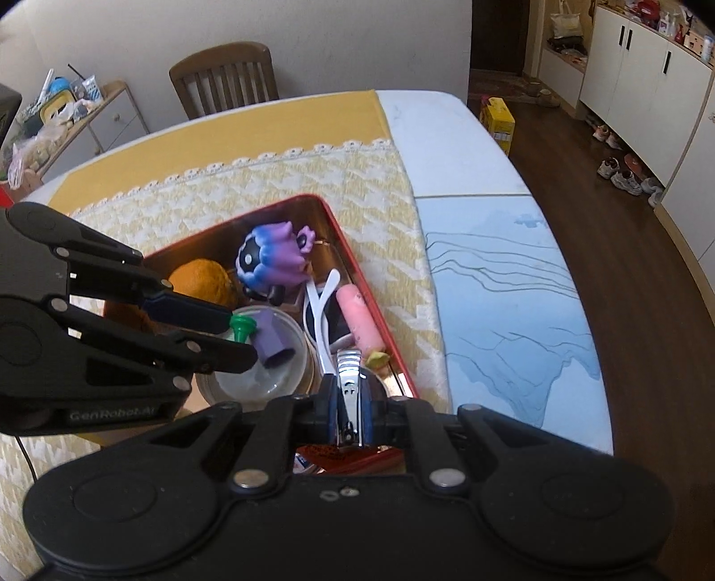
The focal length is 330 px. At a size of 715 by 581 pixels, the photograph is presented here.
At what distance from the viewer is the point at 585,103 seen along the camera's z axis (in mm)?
1561

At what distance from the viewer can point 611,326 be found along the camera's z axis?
955 millimetres

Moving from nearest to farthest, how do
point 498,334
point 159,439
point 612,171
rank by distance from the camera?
1. point 159,439
2. point 498,334
3. point 612,171

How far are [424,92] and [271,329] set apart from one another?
0.456 m

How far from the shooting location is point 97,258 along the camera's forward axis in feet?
0.408

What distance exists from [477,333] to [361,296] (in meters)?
0.089

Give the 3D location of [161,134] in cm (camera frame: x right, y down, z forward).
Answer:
(-34.2, -30.8, 47.3)

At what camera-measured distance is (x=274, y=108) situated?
0.447 metres

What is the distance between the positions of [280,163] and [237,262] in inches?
7.45

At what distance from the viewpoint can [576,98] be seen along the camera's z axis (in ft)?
5.360

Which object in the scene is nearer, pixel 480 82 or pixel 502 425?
pixel 502 425

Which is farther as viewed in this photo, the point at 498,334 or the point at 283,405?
the point at 498,334

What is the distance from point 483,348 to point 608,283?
4.132ft

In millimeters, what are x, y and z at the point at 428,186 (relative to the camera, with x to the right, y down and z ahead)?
(78, -119, 314)

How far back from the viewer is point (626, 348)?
901 mm

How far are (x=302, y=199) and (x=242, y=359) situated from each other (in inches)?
4.87

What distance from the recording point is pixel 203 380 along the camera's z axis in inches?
7.59

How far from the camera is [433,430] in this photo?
7.6 cm

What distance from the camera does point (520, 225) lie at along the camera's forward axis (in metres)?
0.278

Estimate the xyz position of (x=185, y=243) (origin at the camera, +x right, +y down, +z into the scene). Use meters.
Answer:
(-0.122, -0.046, 0.222)

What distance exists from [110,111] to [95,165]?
1.956ft

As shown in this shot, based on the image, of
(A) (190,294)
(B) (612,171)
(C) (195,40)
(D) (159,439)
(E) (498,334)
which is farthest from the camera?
(B) (612,171)

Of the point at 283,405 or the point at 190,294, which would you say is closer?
the point at 283,405
